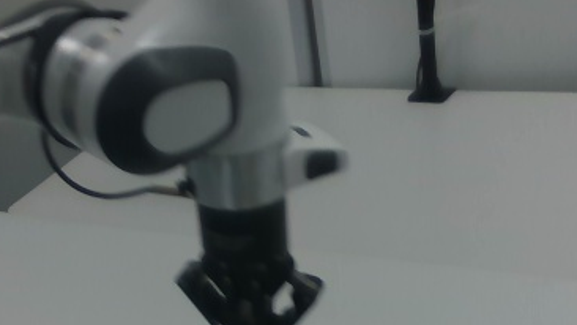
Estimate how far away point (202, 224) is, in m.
0.778
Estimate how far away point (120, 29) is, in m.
0.653
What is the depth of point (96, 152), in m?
0.660
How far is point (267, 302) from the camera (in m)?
0.820
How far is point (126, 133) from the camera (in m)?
0.635
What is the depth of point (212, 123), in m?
0.661
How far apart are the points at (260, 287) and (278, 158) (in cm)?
12.2
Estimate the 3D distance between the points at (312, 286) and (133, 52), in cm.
26.6
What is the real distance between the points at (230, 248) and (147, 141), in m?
0.155
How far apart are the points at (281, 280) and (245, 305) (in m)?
0.064
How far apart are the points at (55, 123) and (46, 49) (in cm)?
5.2
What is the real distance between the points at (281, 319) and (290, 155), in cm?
15.4
